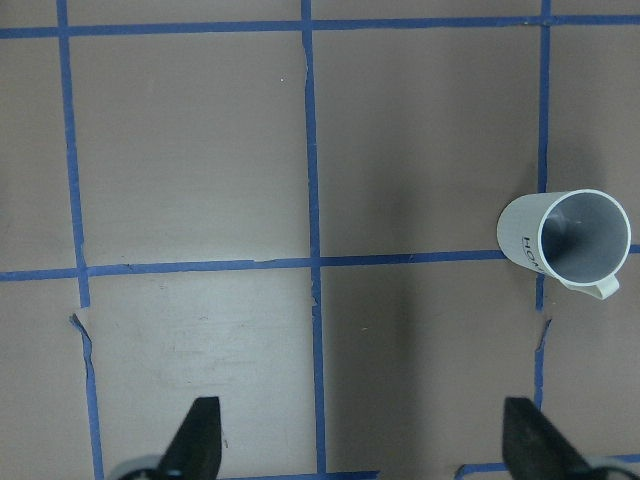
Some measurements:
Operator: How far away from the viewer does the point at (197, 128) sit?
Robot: 0.468 meters
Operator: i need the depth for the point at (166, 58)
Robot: 0.460 meters
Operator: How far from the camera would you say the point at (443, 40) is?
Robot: 0.469 meters
